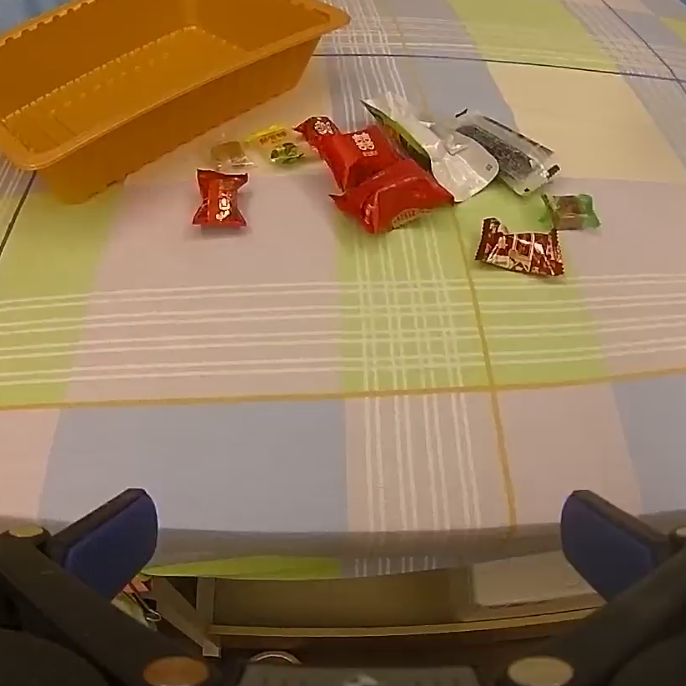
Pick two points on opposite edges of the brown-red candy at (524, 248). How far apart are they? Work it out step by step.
Real size: about 5.3 cm
Endpoints: (479, 240), (562, 256)
Apparent size = sqrt((562 - 479)^2 + (256 - 240)^2) = 85 px
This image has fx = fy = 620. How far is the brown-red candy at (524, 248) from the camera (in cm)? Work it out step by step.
Distance = focal length * real size / apparent size = 620 * 5.3 / 85 = 38.7 cm
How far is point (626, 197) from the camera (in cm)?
42.4
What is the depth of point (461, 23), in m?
0.57
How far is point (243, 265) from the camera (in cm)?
35.9
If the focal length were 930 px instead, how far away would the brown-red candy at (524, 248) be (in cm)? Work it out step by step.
Distance = focal length * real size / apparent size = 930 * 5.3 / 85 = 58.0 cm
